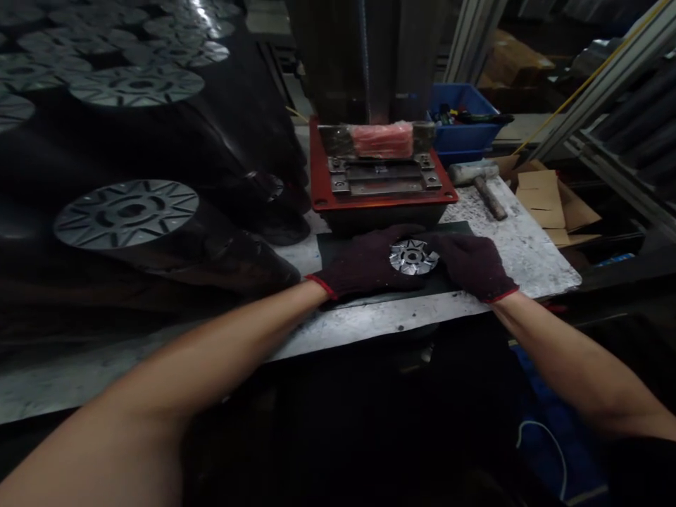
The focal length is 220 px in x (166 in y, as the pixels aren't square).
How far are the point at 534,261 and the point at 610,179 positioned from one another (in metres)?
0.506

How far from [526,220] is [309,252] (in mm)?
410

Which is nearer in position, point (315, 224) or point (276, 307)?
point (276, 307)

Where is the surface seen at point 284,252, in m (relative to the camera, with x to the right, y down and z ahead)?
(-0.081, -0.002, 0.399)

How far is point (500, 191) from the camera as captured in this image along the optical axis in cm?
39.2

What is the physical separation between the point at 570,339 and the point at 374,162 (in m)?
0.361

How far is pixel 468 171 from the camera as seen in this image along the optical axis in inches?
14.68

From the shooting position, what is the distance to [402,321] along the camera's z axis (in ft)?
0.974

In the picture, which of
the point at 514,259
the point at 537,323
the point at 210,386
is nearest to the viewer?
the point at 537,323

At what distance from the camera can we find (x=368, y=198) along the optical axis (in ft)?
0.917

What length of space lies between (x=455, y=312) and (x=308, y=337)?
207 millimetres

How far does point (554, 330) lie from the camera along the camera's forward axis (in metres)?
0.186

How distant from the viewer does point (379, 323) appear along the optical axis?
30.3 cm

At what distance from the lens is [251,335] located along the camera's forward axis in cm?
26.8

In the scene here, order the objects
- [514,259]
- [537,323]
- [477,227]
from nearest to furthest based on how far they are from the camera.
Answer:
[537,323] < [514,259] < [477,227]

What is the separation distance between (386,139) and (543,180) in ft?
1.921

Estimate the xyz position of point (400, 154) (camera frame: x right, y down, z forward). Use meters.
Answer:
(0.075, -0.160, 0.262)

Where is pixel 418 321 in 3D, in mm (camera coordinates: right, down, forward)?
(110, 127, 291)

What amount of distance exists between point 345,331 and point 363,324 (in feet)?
0.087

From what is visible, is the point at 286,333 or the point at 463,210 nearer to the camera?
the point at 286,333

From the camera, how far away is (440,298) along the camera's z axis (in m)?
0.302

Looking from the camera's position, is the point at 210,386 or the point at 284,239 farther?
the point at 284,239

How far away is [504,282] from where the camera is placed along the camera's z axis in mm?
220
